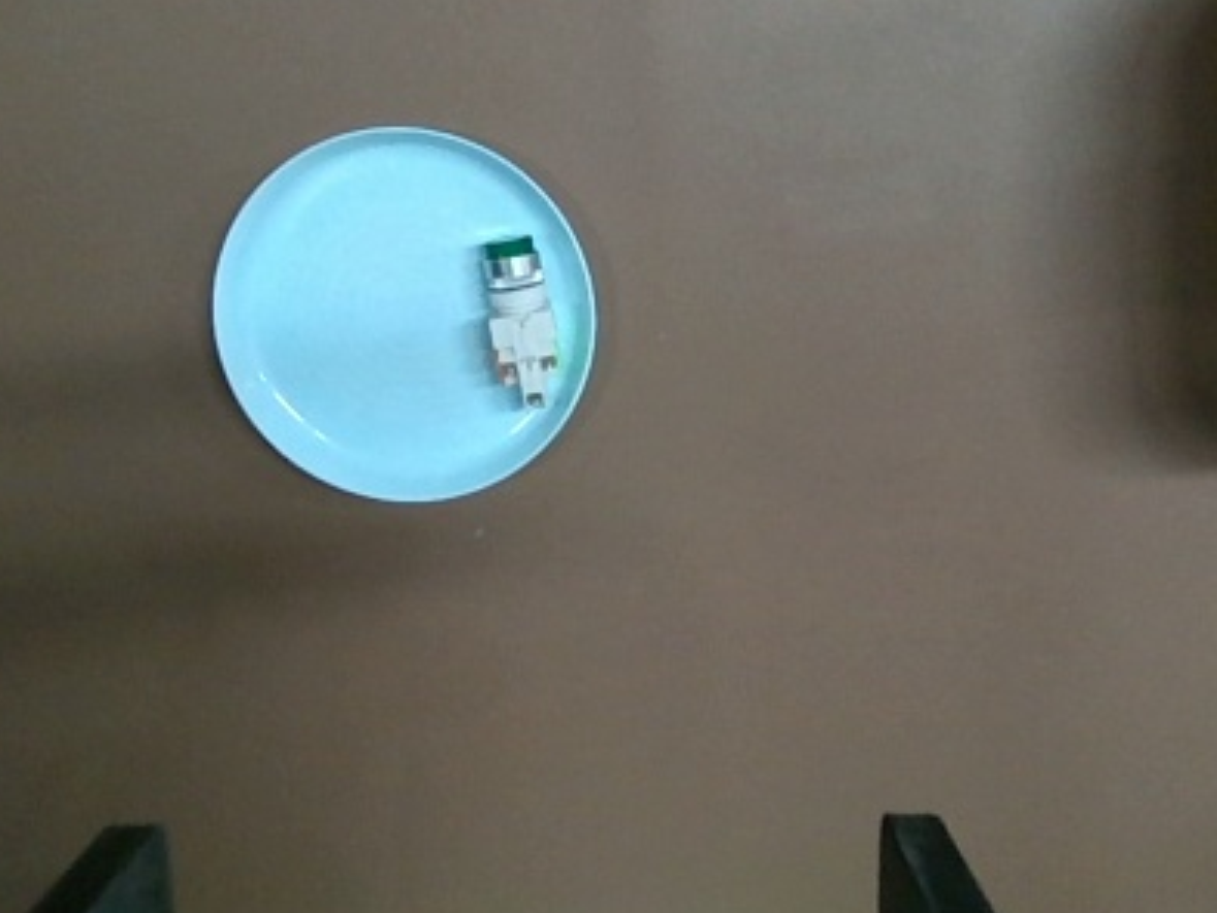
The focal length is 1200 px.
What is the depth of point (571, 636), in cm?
64.3
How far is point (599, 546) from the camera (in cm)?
63.0
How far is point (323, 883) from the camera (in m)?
0.680
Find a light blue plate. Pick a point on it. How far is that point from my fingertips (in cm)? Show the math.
Where the fingertips would meet: pixel (532, 847), depth: about 16.4 cm
Light blue plate: pixel (345, 286), depth: about 59.0 cm
Forward = object depth - fingertip depth = 59.0 - 16.4 = 42.6 cm
Right of the fingertips: about -11.9 cm
Down from the fingertips: about -11.5 cm
Total distance = sqrt(forward^2 + right^2 + down^2) = sqrt(42.6^2 + (-11.9)^2 + (-11.5)^2) = 45.7 cm
